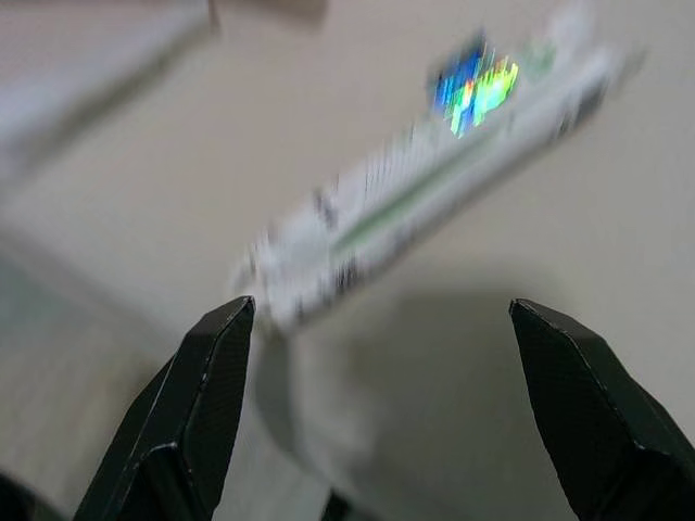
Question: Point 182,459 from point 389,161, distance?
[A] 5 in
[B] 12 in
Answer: A

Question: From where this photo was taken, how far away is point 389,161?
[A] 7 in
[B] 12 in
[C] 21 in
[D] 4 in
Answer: A

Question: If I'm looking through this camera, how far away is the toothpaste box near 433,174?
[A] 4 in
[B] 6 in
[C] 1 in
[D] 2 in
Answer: B

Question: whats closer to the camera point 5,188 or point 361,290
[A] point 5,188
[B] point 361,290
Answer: B

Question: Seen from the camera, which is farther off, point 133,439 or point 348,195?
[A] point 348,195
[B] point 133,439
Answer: A

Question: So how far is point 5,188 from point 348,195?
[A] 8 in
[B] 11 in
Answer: A

